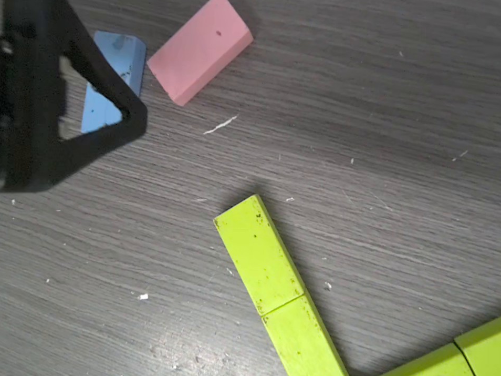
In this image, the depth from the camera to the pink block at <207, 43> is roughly 0.210 meters.
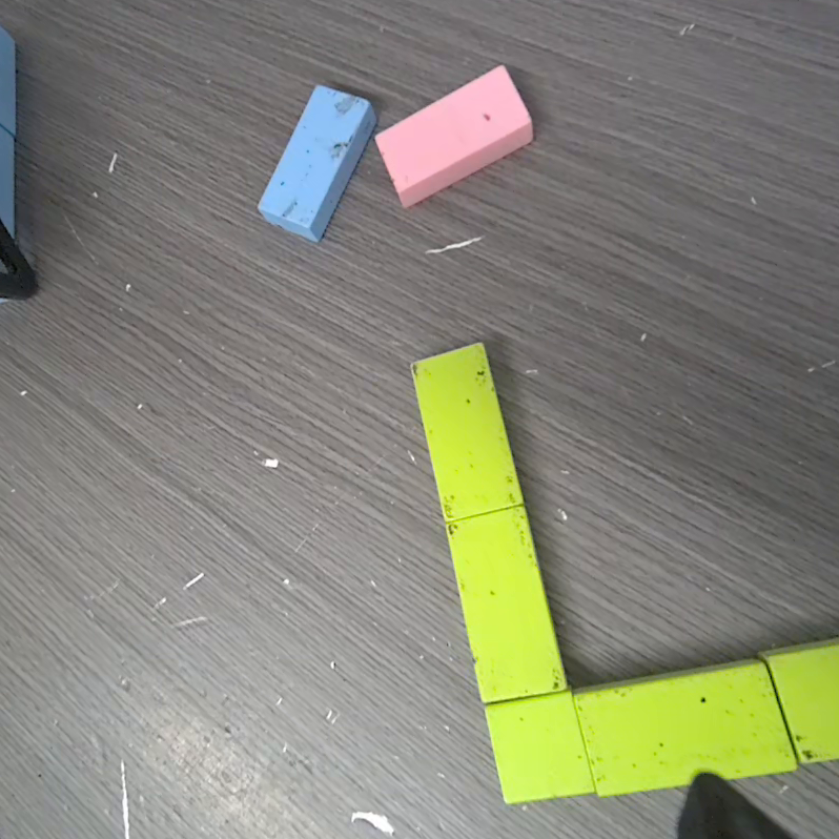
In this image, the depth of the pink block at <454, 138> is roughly 0.296 meters.
